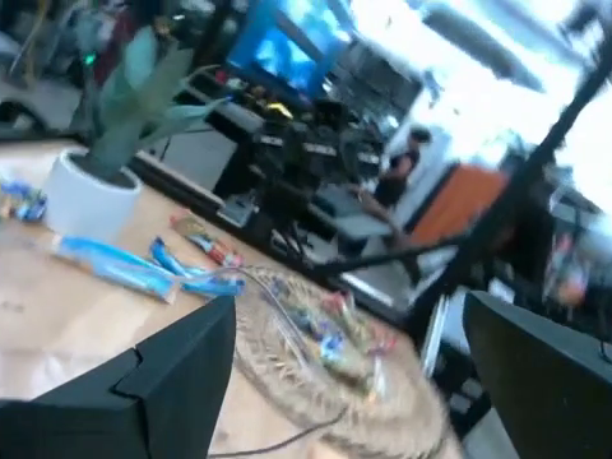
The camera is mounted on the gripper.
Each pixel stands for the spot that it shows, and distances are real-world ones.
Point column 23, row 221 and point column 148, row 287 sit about 0.149 meters from each other.
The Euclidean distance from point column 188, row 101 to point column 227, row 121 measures 0.152 meters.
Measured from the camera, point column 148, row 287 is 0.444 meters away.
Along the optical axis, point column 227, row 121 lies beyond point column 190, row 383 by 1.076 meters.
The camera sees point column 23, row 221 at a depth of 0.438 meters.
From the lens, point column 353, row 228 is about 1.143 meters away.
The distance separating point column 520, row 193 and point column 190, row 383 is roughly 0.779 meters.
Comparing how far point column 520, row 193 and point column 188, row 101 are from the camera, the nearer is point column 520, row 193.
